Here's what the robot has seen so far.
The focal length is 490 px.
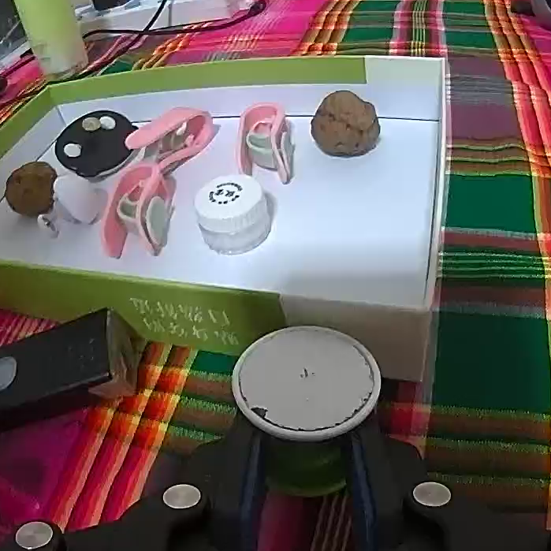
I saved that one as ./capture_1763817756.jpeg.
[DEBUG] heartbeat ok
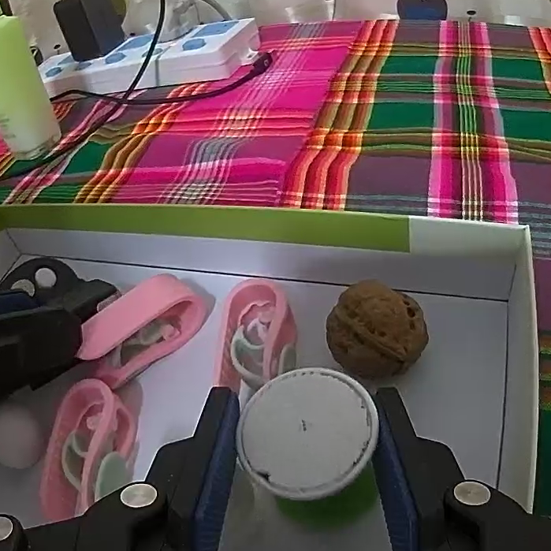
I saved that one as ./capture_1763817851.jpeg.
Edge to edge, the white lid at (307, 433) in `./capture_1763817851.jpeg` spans 32 mm.
